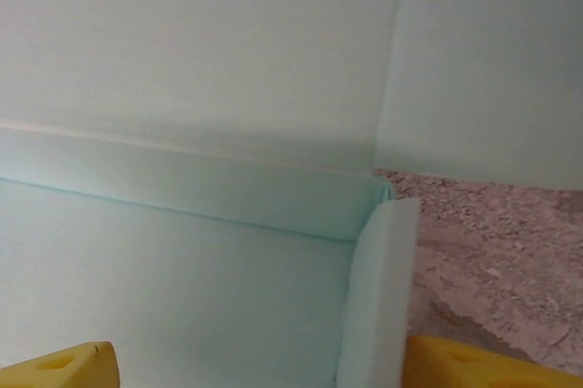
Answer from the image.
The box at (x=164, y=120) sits 8.0 centimetres from the gripper's fingertips.
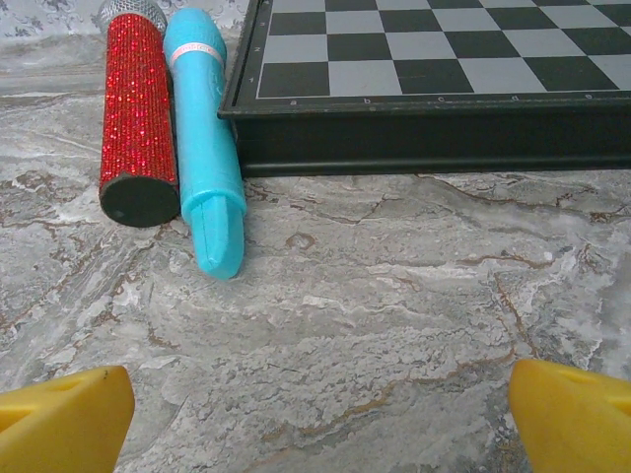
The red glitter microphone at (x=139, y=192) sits 14.3 centimetres from the gripper's fingertips.
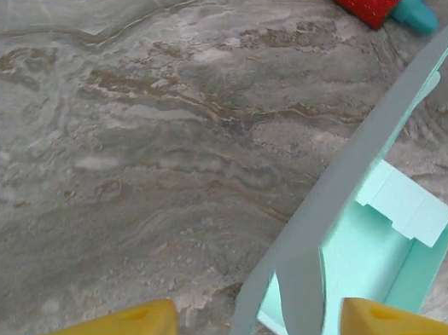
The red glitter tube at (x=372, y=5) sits 39.8 centimetres from the gripper's fingertips.
